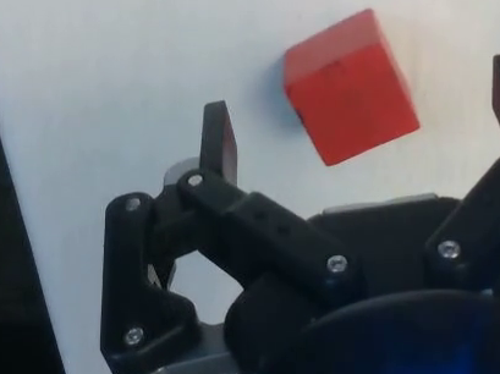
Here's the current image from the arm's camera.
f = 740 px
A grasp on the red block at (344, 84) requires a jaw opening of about 4.8 cm.
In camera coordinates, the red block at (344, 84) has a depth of 33.5 cm.
